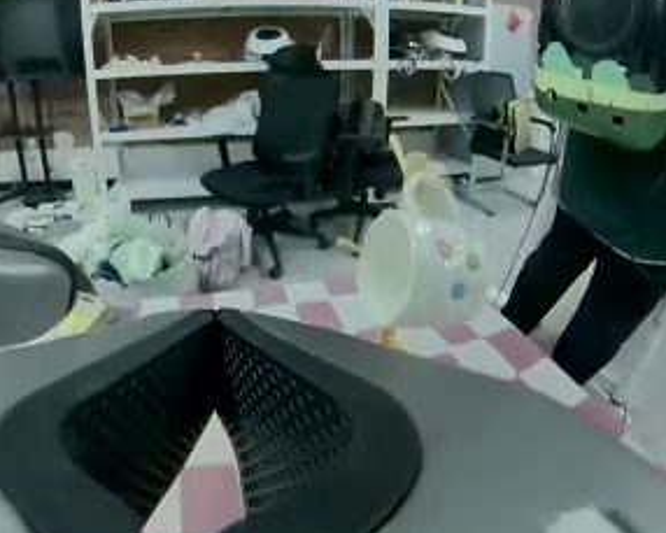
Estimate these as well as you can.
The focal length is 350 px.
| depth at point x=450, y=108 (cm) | 291 |
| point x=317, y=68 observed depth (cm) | 166 |
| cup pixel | x=417, y=266 |
